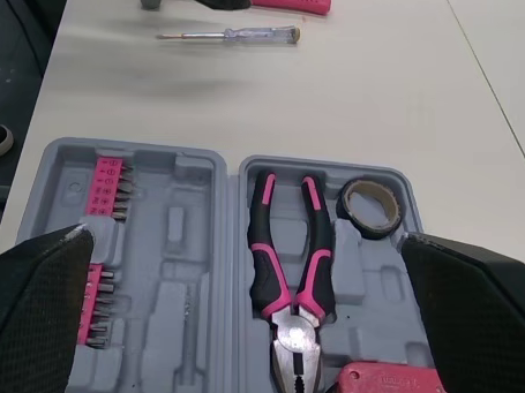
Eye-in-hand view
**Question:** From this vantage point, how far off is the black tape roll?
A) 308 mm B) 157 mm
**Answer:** A)

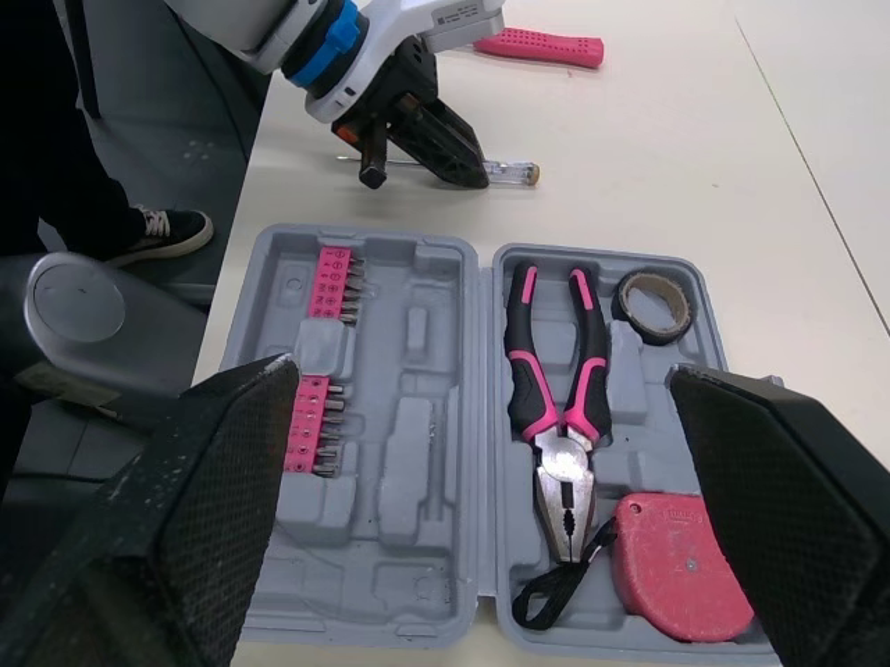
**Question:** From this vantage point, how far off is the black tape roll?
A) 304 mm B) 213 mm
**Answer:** A)

